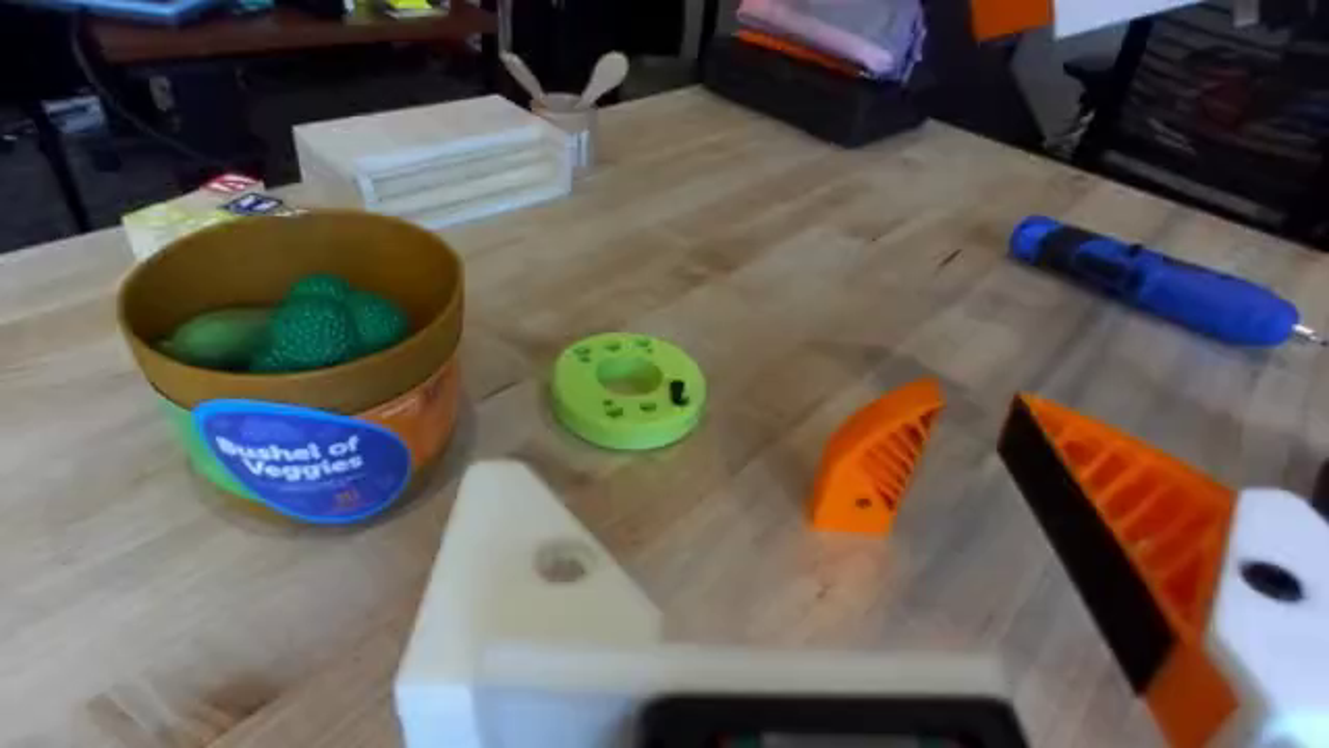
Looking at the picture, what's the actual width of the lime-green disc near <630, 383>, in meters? About 0.085 m across.
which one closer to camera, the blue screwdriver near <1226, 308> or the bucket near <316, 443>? That's the bucket.
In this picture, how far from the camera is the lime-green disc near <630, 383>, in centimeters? That's 44.9 cm.
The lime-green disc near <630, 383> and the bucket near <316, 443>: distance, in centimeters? Around 19.0 cm, point to point.
